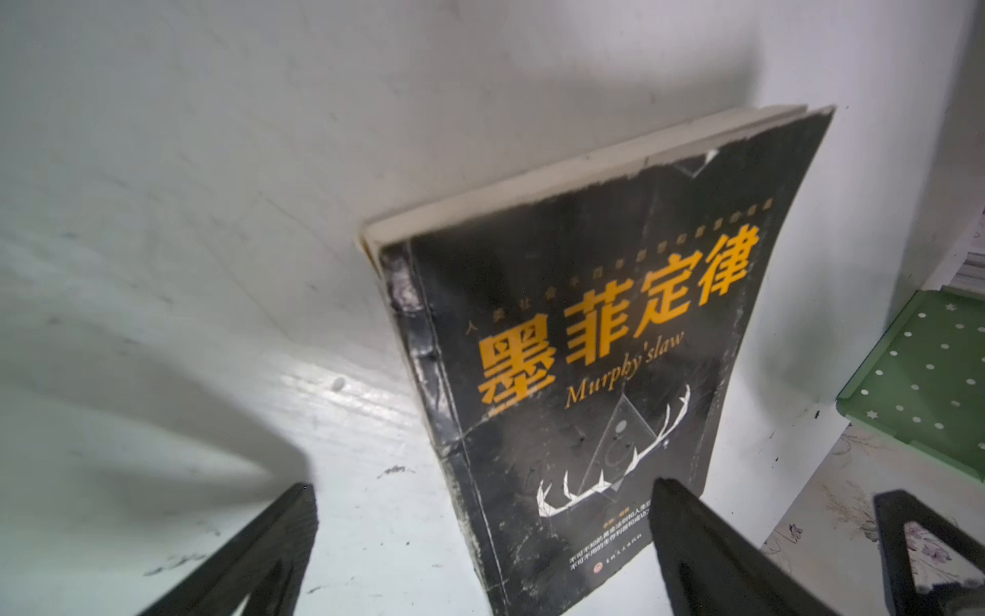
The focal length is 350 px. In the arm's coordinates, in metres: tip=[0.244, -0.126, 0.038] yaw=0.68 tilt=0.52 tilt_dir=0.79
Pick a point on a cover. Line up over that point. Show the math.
Cover: at (585, 373)
Spot straight below the gripper: (466, 465)
Gap right in the picture: about 0.043 m
Gap up in the picture: about 0.018 m
Picture right, in the arm's axes = (cos(yaw), sin(yaw)) = (cos(0.68), sin(0.68)) = (0.778, 0.629)
Picture up, in the arm's axes = (-sin(yaw), cos(yaw)) = (-0.629, 0.778)
Move = gap right * picture right + gap up * picture up = 0.043 * (0.778, 0.629) + 0.018 * (-0.629, 0.778) = (0.022, 0.041) m
Goal = tip + move = (0.244, -0.126) + (0.022, 0.041) = (0.266, -0.085) m
Distance to move = sqrt(0.022^2 + 0.041^2) = 0.047 m
Already lined up (within 0.02 m)? 0.047 >= 0.02, so no
